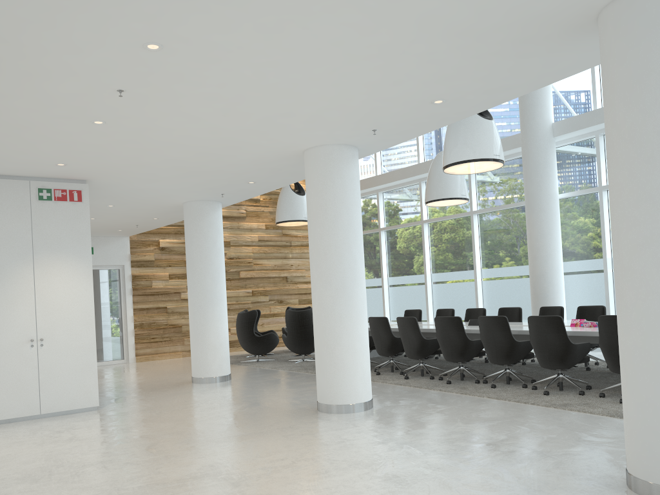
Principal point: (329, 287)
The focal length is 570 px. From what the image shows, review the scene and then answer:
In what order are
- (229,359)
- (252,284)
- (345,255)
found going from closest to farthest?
(345,255)
(229,359)
(252,284)

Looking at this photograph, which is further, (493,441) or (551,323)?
(551,323)

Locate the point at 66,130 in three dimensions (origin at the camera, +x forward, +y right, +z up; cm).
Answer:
(556, -256, 152)

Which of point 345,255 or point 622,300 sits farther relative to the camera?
point 345,255

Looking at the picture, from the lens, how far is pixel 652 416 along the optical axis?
3465mm

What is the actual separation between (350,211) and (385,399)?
8.04 ft

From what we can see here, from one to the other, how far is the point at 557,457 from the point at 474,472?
0.75 m

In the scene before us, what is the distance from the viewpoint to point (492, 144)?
311 inches

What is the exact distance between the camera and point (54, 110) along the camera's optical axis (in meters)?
4.99

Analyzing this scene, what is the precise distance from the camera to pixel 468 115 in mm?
5778

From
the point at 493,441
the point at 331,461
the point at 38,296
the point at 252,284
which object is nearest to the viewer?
the point at 331,461

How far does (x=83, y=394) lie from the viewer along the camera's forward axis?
7.56m

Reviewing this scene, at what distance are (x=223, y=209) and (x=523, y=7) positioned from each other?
12555 millimetres

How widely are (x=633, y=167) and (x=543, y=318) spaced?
12.0 ft

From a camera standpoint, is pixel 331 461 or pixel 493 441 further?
pixel 493 441

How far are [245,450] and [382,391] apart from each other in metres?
3.10

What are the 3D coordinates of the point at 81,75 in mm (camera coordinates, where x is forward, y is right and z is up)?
(4270, -1856, 1584)

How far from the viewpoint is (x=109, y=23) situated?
3.52 metres

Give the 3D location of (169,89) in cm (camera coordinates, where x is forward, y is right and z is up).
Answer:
(466, -131, 161)

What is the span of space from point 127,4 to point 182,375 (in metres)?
8.48

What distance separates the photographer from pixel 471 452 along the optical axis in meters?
4.71

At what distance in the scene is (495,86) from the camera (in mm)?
5006

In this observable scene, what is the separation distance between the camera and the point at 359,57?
13.9 ft
